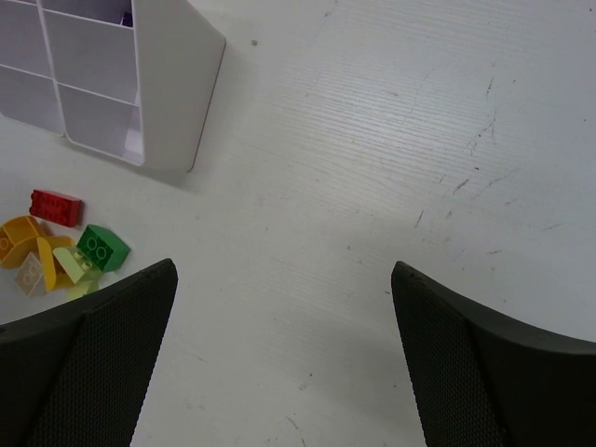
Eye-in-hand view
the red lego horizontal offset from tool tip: 10.6 inches to the left.
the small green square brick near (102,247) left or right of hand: Left.
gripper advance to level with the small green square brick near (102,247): 5.9 inches.
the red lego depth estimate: 16.3 inches.
